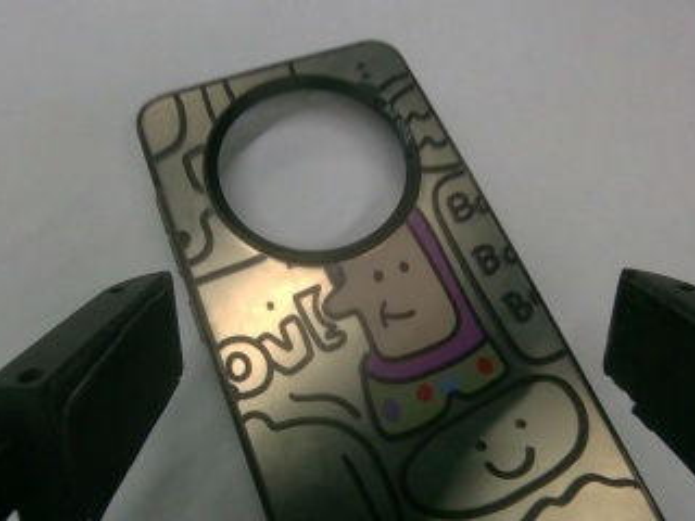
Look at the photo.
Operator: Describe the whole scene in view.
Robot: A shiny, gold-toned phone case with cartoon line drawings and a large round camera cutout lies on a plain pale surface. One of the drawings is a colored cartoon figure with purple and green details. Two dark gripper fingers come in from the left and right edges of the photo.
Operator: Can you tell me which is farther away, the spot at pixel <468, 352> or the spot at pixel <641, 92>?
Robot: The spot at pixel <641, 92>.
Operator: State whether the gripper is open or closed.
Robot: The gripper is open.
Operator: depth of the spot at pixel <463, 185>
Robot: 12.7 centimeters.
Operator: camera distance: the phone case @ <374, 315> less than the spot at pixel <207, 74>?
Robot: Yep.
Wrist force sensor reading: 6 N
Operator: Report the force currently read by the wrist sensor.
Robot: 6 N
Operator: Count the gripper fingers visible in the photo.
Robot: There are two gripper fingers visible.
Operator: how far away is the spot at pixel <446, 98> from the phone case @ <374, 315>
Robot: 8.0 centimeters.
